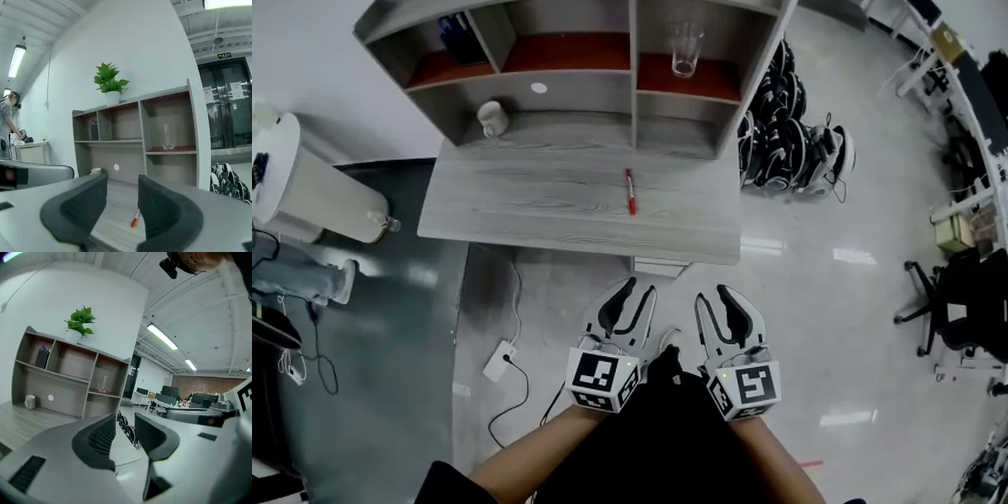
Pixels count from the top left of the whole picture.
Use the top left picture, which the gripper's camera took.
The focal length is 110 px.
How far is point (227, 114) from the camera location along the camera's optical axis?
89.85 inches

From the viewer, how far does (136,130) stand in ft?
2.333

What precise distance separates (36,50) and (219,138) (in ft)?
15.672

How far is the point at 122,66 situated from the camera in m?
0.749

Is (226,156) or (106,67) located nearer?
(106,67)

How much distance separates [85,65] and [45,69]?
133.3 cm

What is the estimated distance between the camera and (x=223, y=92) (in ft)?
7.528

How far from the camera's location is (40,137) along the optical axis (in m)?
1.556

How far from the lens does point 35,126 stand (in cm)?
191.2

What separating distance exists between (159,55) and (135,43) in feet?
0.734

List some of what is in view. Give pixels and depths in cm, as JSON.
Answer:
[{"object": "red pen", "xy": [134, 220], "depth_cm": 39.1}]

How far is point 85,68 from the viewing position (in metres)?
0.978

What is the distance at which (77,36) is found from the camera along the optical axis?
1.076 meters

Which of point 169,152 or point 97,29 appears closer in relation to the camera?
point 169,152

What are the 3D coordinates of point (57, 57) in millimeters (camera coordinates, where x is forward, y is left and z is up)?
(1348, 1032, 1026)

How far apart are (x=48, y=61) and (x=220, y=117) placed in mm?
4097

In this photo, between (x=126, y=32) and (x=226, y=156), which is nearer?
(x=126, y=32)

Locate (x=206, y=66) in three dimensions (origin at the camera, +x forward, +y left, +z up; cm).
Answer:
(245.9, -228.9, 164.8)
